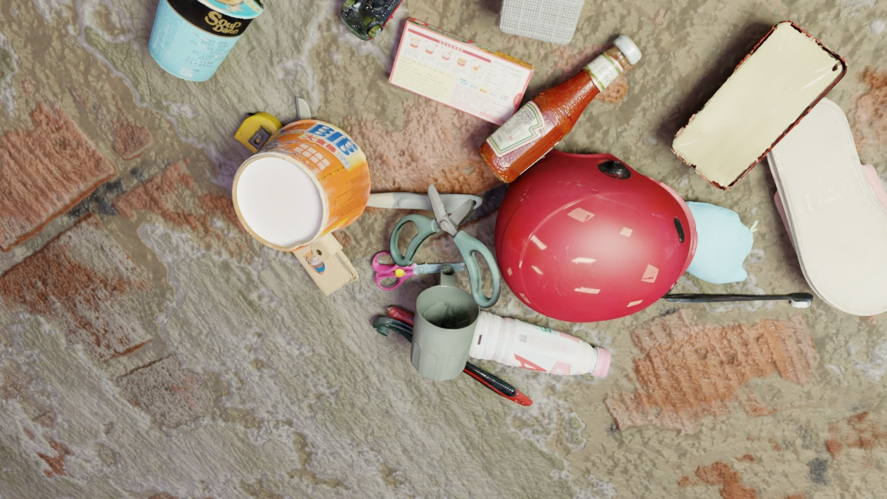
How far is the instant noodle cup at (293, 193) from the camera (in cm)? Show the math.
Opposite edges: (251, 235), (353, 140)
Physical span across the line of sight: about 17.0 cm
Apparent span = sqrt((353 - 251)^2 + (235 - 140)^2) = 139 px
Focal length: about 640 px
Distance = focal length * physical span / apparent span = 640 * 17.0 / 139 = 78.3 cm
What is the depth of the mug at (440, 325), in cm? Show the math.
Opposite edges: (452, 272), (430, 379)
Physical span across the line of sight: about 14.9 cm
Apparent span = sqrt((452 - 430)^2 + (379 - 272)^2) = 109 px
Distance = focal length * physical span / apparent span = 640 * 14.9 / 109 = 87.5 cm
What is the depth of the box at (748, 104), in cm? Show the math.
Opposite edges: (819, 41), (697, 173)
Physical span across the line of sight: about 19.0 cm
Apparent span = sqrt((819 - 697)^2 + (173 - 41)^2) = 180 px
Distance = focal length * physical span / apparent span = 640 * 19.0 / 180 = 67.6 cm
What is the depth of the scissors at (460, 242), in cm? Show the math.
Opposite edges: (392, 232), (501, 287)
Physical span across the line of sight: about 15.6 cm
Apparent span = sqrt((501 - 392)^2 + (287 - 232)^2) = 122 px
Distance = focal length * physical span / apparent span = 640 * 15.6 / 122 = 81.8 cm
